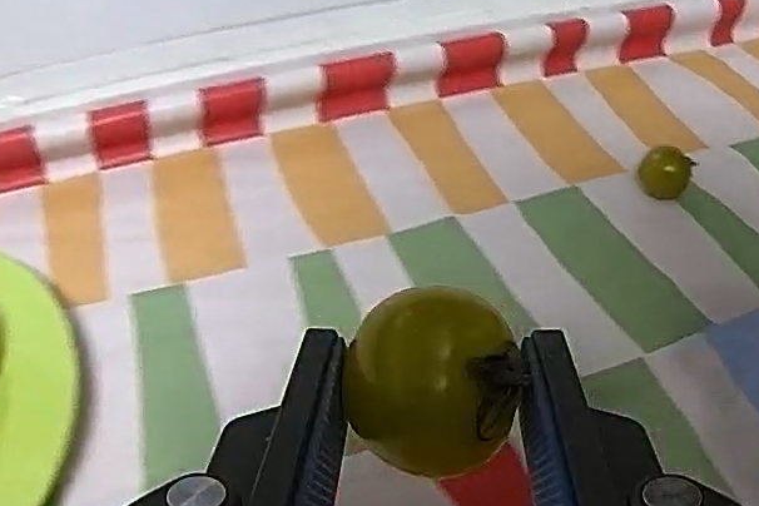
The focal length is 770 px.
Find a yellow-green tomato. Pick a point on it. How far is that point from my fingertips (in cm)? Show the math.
Where the fingertips would meet: at (431, 356), depth ~ 13.1 cm
Yellow-green tomato: at (430, 365), depth ~ 10.7 cm
Forward = object depth - fingertip depth = 10.7 - 13.1 = -2.4 cm
Right of the fingertips ~ 0.0 cm
Down from the fingertips ~ -0.5 cm
Straight-line distance = sqrt(forward**2 + right**2 + down**2) = sqrt((-2.4)**2 + 0.0**2 + (-0.5)**2) = 2.5 cm
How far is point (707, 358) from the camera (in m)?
0.306
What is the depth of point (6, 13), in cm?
37.0
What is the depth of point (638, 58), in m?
0.530
